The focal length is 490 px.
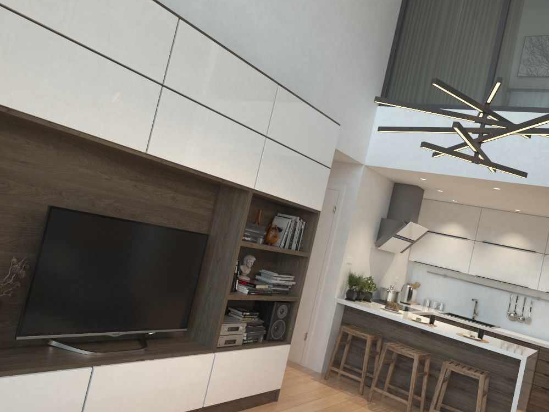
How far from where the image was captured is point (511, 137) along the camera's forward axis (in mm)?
4750

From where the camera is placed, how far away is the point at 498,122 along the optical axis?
7.83ft

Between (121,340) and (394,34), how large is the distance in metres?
4.52

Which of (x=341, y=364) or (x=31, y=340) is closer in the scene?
(x=31, y=340)

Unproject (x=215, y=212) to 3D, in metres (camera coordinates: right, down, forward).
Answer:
(-0.44, 0.05, 3.63)

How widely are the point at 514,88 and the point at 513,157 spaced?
72 cm

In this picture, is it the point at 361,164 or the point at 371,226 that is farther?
the point at 371,226

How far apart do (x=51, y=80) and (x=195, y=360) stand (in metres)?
1.99

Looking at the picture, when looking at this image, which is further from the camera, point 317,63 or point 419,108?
point 317,63

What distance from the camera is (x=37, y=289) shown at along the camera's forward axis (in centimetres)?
250

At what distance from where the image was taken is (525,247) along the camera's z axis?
6391 millimetres

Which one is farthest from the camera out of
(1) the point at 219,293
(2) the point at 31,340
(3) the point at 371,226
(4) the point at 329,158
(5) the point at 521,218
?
(5) the point at 521,218

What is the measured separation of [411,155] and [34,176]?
3.91m

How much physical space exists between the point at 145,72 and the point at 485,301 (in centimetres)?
597

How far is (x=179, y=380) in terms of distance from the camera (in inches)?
125

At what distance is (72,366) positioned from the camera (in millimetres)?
2535

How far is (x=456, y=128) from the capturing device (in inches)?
81.6

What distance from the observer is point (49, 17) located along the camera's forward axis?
2135 mm

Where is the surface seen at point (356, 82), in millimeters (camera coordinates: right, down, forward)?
(864, -1300, 5143)

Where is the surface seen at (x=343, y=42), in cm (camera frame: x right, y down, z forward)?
(68, -161, 480)

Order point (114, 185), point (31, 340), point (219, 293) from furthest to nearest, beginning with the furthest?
point (219, 293) > point (114, 185) > point (31, 340)

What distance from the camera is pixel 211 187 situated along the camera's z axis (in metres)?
3.61

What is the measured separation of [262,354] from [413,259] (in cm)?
394
